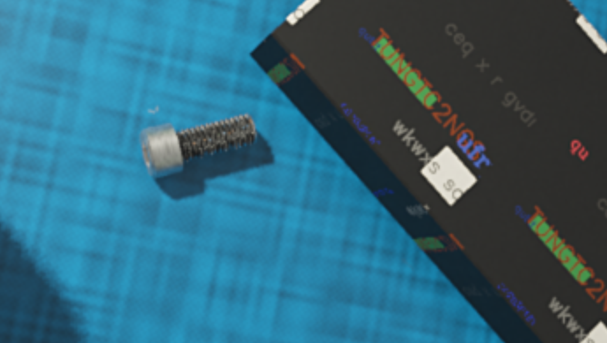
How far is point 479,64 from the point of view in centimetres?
32.9

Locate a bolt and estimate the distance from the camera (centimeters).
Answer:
(192, 143), 32.2 centimeters

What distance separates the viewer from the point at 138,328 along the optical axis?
0.32m

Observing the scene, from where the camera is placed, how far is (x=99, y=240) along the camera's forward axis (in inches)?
12.73

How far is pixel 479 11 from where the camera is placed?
33.0 cm

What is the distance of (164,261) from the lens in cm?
32.8

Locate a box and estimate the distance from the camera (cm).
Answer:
(560, 199), 33.1 cm
